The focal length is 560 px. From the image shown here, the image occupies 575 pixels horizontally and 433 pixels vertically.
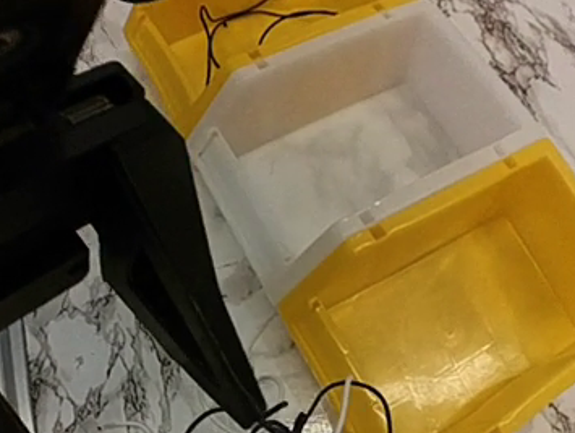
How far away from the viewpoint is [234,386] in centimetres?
13.7

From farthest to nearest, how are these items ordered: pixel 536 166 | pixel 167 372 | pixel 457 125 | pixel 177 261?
pixel 457 125 → pixel 167 372 → pixel 536 166 → pixel 177 261

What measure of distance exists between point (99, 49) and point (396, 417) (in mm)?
354

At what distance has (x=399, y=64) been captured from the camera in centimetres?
37.8

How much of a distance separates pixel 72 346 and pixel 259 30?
10.86 inches

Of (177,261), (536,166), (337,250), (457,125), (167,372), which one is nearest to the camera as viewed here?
(177,261)

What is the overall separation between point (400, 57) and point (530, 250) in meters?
0.155

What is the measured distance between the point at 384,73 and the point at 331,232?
0.158m

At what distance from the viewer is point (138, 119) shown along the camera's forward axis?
14.1 cm

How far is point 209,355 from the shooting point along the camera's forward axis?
0.138m

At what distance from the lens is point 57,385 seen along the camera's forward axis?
0.316 meters

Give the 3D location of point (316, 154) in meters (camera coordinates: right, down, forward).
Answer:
(0.020, -0.042, 0.380)

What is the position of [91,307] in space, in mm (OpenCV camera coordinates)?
(-125, 57, 337)

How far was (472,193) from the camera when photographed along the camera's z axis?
28.2 cm

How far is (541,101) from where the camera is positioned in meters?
0.407

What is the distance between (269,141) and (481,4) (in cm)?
23.8

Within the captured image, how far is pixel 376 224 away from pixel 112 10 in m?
0.315

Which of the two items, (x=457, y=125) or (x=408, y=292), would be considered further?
(x=457, y=125)

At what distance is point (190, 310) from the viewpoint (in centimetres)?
13.6

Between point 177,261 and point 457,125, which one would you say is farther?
point 457,125

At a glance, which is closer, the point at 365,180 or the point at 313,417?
the point at 313,417

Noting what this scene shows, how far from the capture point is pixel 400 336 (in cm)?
32.7

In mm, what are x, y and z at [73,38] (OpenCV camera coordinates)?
(-35, -31, 87)
